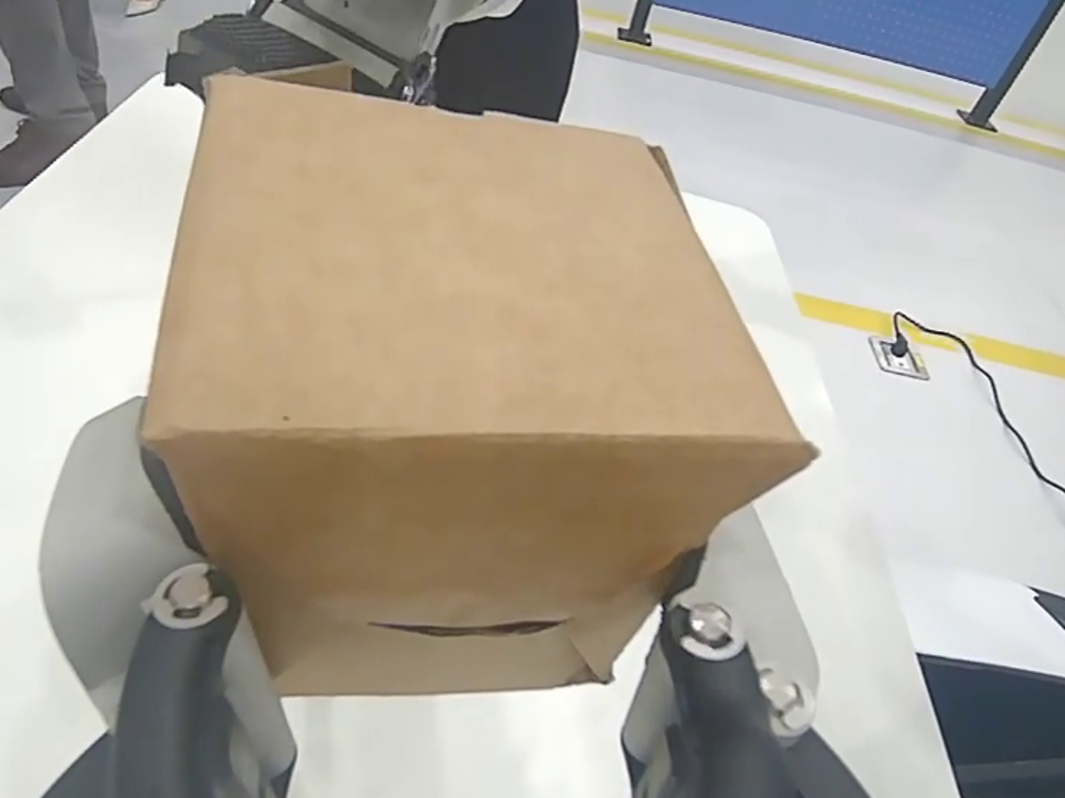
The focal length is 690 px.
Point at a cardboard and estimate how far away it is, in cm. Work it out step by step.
Pixel: (459, 383)
Edges: (153, 368), (800, 468)
Apparent size = √((800 − 153)² + (468 − 368)²) = 655 px
Physical size ≈ 7.9 cm
Depth = focal length × physical size ÷ apparent size = 690 × 7.9 ÷ 655 = 8.3 cm
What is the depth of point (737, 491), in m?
0.091
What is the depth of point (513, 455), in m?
0.079
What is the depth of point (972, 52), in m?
2.614
